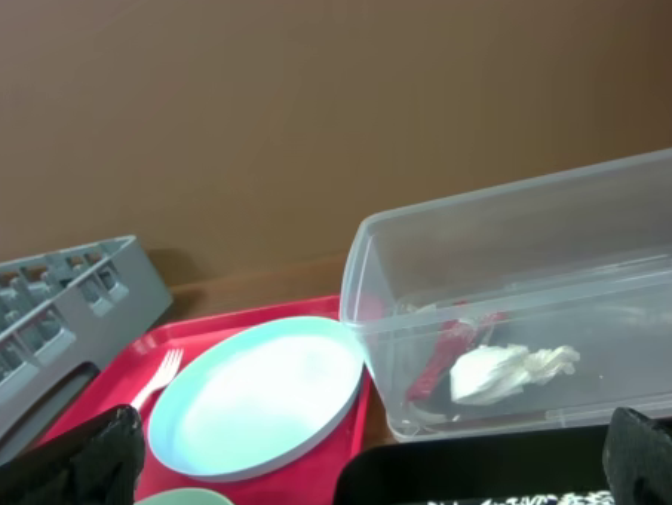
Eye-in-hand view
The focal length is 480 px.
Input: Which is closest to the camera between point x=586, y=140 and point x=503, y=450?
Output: point x=503, y=450
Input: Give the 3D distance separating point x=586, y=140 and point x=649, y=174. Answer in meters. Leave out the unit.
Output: 0.163
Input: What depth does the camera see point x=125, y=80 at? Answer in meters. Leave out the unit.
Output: 0.598
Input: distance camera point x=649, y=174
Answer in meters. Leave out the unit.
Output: 0.382
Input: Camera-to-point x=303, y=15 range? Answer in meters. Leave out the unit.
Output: 0.528
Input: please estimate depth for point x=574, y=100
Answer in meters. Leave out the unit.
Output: 0.515
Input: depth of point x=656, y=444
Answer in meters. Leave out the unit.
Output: 0.074
